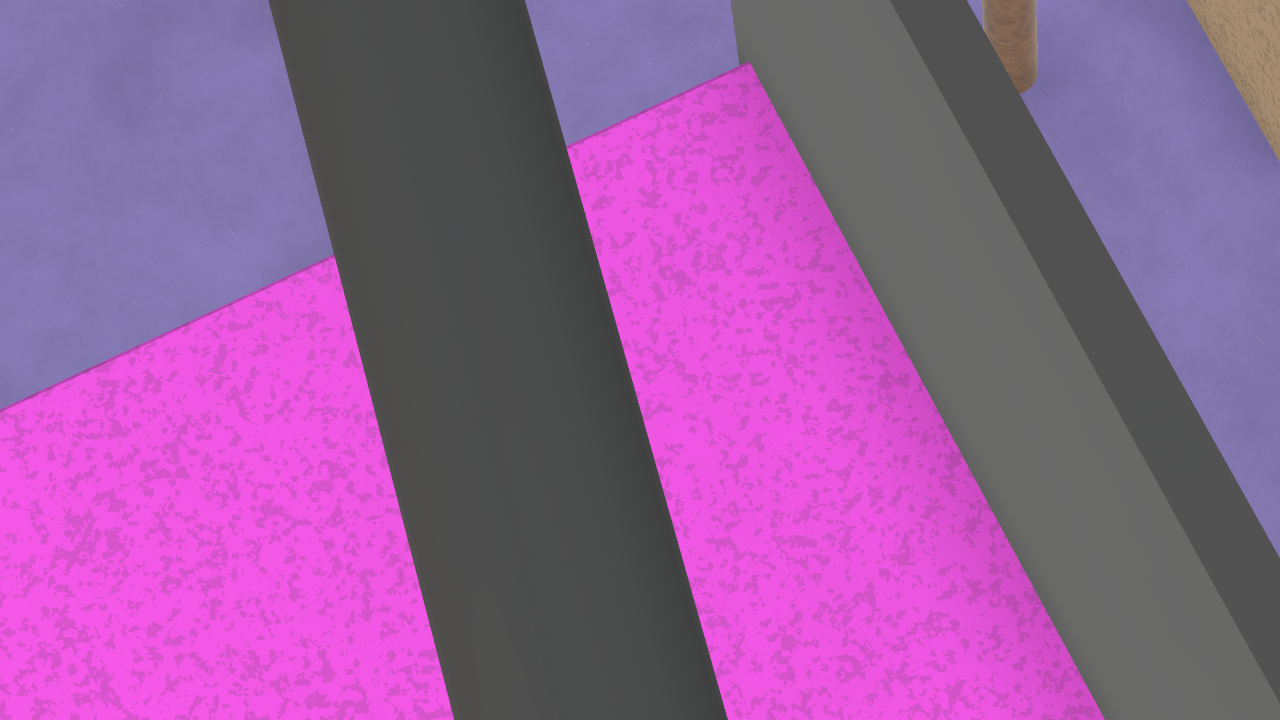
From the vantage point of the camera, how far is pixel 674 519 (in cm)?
191.5

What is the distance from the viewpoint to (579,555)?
4.273 feet

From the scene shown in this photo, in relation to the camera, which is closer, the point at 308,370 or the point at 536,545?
the point at 536,545

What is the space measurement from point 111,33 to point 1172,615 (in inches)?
57.88

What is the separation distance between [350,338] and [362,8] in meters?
0.584

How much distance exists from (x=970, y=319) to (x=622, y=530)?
47.9 centimetres

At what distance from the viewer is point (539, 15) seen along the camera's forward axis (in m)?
3.032

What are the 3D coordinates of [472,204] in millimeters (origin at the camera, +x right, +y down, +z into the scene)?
(-40, -37, 1344)

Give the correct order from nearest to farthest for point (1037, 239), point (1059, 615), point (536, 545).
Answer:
point (536, 545) < point (1037, 239) < point (1059, 615)

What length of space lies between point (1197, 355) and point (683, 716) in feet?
5.464

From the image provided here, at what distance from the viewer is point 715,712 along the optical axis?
1302 millimetres

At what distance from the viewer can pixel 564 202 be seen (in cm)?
135.9

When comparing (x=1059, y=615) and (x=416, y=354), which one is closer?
(x=416, y=354)

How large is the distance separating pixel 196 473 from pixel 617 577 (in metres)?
0.648

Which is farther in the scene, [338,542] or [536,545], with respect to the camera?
[338,542]

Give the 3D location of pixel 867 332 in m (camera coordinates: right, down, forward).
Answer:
(0.078, -0.009, 1.935)

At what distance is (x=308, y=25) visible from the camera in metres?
1.381

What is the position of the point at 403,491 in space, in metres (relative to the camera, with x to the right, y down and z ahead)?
(-0.056, 0.031, 1.336)

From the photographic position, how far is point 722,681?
6.206ft

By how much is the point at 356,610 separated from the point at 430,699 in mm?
41

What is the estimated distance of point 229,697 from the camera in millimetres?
1902

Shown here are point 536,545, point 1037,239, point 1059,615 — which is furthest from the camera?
point 1059,615

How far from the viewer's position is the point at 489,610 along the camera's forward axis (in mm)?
1303
